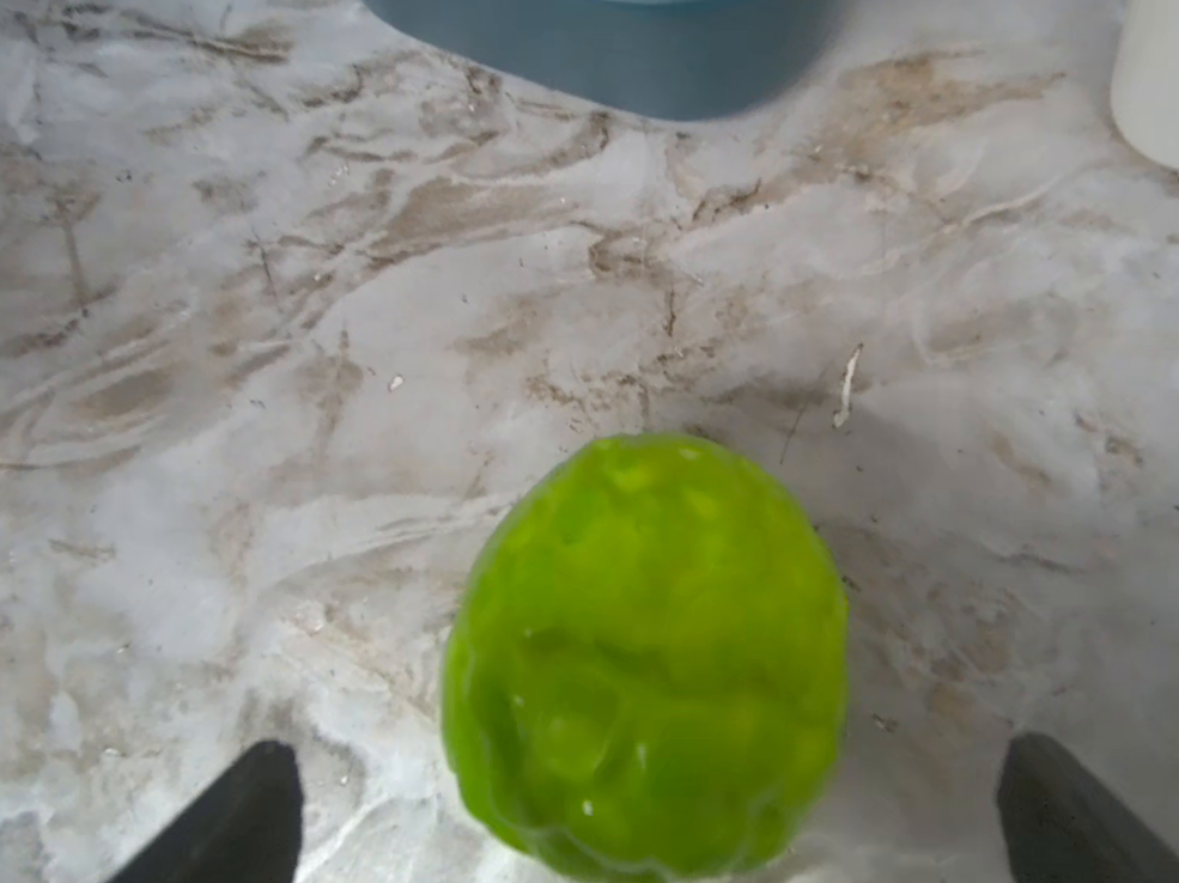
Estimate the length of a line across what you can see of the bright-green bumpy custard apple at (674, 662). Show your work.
True size ≈ 6.4 cm
Endpoints: (446, 659), (843, 665)
Apparent size = sqrt((843 - 446)^2 + (665 - 659)^2) = 397 px
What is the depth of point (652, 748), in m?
0.112
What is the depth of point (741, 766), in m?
0.116
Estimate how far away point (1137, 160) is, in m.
0.195
